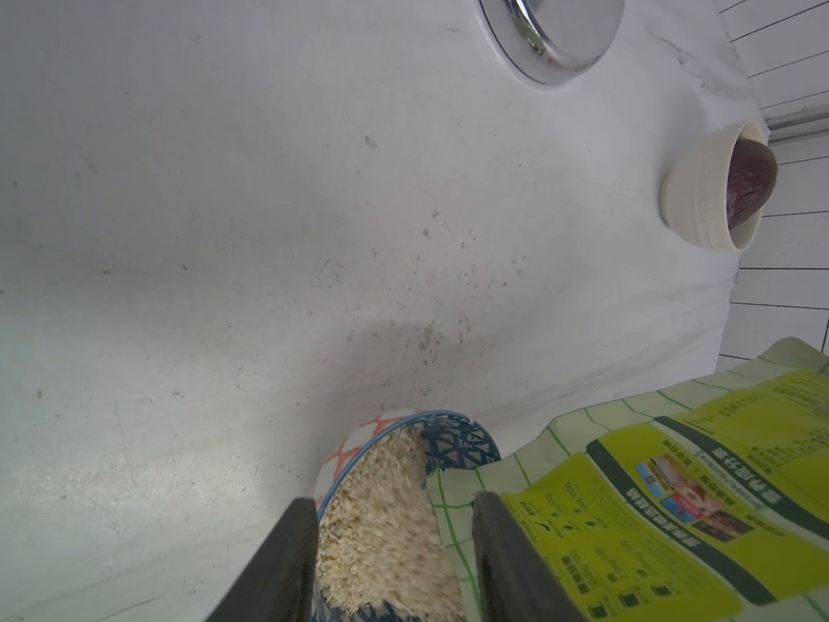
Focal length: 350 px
* **the white bowl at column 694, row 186 vert. offset from the tool axis, wrist cam:** up 1.5 inches
* **the white bowl offset left or right of the fingertips:** right 11.5 inches
* **jaw tips to the white bowl forward along the approach axis:** 10.9 inches
